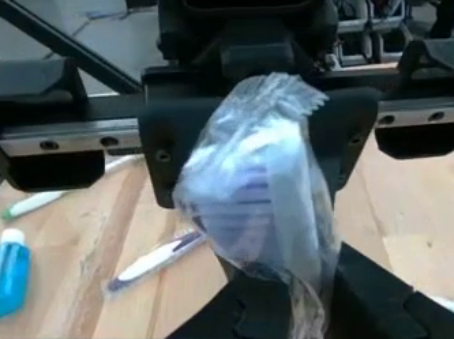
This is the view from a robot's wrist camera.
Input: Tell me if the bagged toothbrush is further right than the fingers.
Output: nope
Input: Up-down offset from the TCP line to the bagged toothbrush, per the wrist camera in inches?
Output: up 0.9
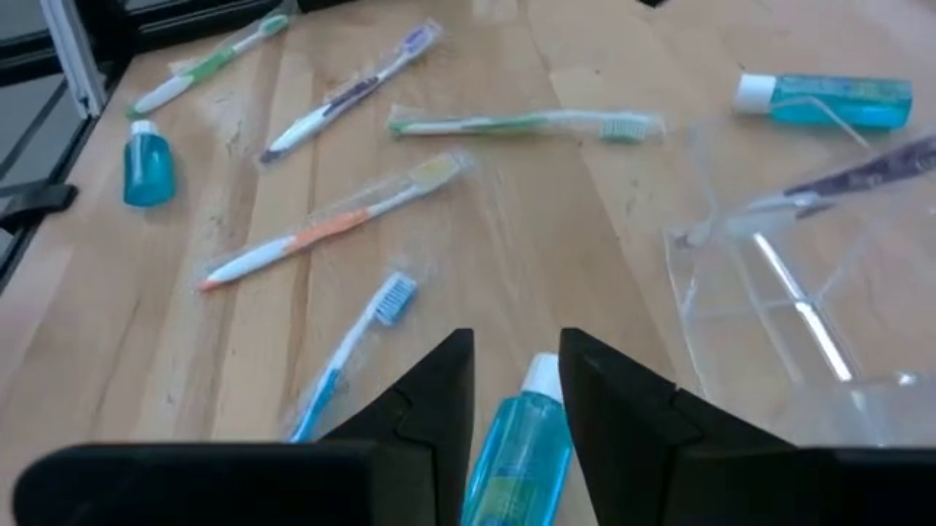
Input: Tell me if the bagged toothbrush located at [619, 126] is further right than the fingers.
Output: yep
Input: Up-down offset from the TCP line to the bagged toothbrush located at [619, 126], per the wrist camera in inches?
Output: up 1.3
